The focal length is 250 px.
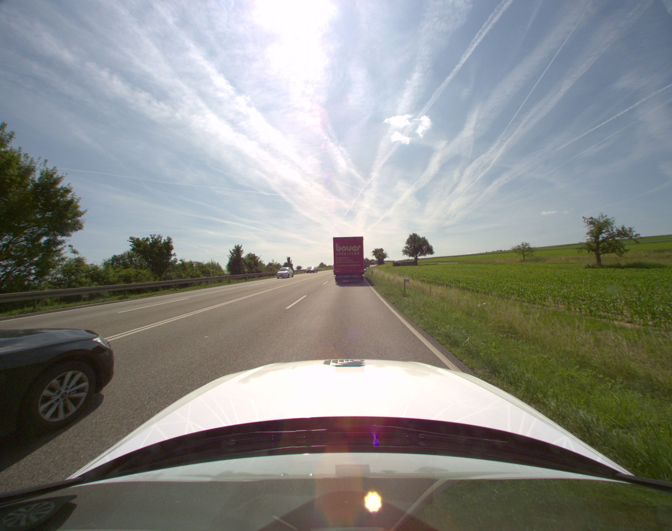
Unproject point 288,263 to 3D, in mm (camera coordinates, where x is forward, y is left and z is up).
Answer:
(57233, 11793, 91)

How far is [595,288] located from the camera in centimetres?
1463

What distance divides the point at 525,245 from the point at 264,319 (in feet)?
214

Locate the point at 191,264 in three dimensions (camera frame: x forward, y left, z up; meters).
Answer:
(24.61, 14.60, -0.05)

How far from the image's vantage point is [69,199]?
13.3 metres

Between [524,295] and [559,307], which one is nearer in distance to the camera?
[559,307]

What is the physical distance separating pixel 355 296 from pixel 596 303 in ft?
36.8

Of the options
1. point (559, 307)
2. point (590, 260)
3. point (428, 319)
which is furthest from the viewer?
point (590, 260)

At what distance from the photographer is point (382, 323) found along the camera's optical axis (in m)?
6.60

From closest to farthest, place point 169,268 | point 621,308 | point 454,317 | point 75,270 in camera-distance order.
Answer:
point 454,317
point 621,308
point 75,270
point 169,268

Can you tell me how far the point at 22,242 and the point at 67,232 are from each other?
1812 mm

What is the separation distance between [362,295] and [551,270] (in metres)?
28.3

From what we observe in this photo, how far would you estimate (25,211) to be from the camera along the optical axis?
38.7ft

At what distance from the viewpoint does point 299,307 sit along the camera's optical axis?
950cm

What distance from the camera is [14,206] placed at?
1170 centimetres

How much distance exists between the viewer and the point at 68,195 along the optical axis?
1319 centimetres

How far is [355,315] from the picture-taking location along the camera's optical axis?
761cm

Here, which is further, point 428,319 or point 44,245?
point 44,245

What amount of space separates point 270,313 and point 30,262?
13.6 m

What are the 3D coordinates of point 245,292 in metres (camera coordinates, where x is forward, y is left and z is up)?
(16.10, 6.09, -1.80)

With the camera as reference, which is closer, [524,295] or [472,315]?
[472,315]

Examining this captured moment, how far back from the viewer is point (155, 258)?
21280mm

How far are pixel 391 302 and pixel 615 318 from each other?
8.06 m
